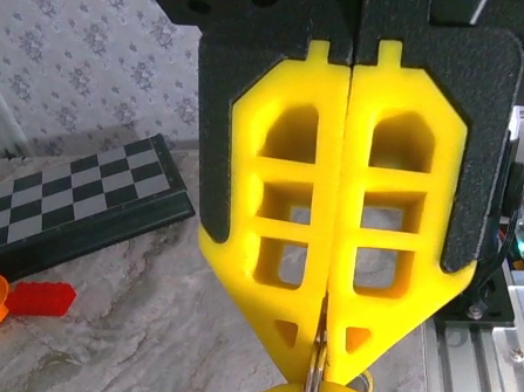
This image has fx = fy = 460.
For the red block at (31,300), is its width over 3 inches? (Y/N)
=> N
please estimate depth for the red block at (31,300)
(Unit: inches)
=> 19.4 inches
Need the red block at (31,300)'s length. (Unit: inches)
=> 2.8 inches
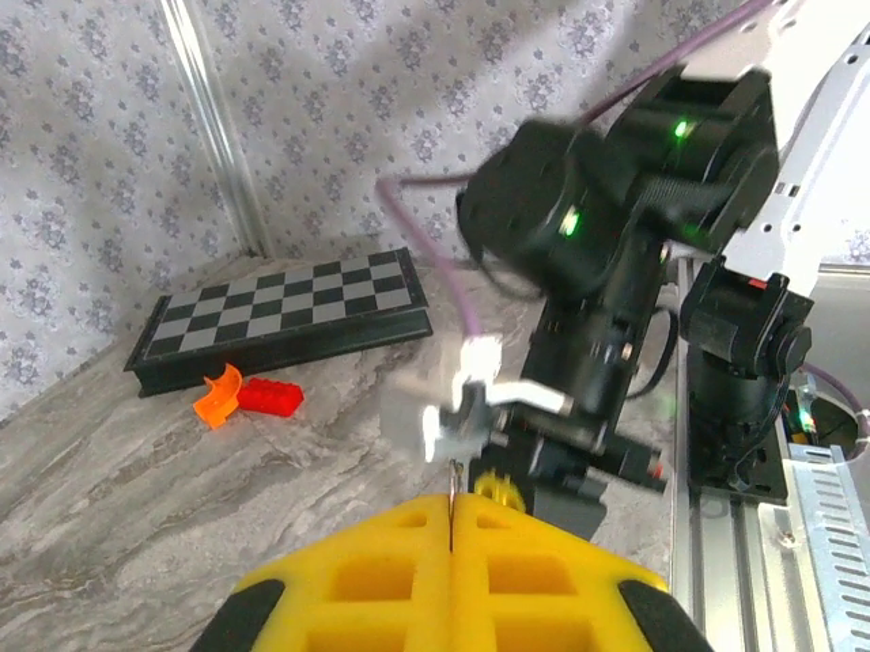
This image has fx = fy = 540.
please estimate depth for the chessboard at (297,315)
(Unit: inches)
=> 25.9 inches
